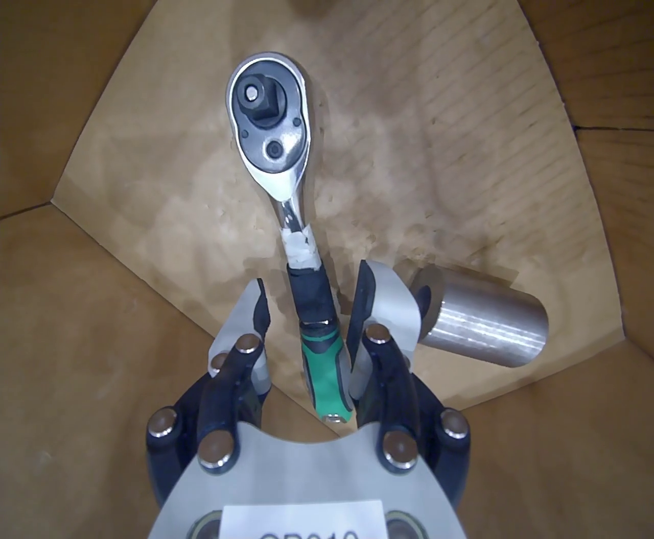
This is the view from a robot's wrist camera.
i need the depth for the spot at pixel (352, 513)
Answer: 5.1cm.
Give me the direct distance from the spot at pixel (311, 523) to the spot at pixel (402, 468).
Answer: 2.3cm.
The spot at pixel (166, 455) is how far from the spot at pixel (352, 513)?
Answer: 5.1cm.
